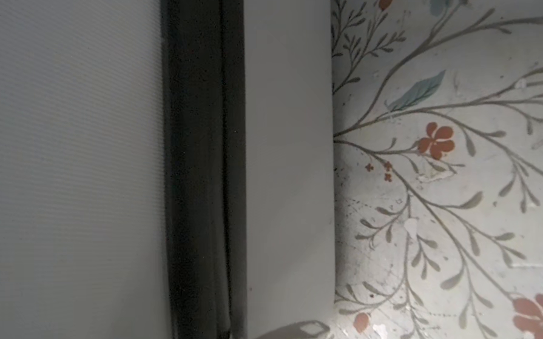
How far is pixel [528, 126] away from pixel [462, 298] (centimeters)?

Around 7.3 centimeters.

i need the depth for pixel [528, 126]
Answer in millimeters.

Its depth is about 160 millimeters.

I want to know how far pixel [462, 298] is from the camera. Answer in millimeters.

180 millimeters from the camera.

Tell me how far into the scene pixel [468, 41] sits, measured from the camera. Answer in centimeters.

Maybe 17.3 centimeters.

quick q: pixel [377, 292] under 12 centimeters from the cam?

no

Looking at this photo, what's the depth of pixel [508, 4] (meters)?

Close to 0.162 meters.

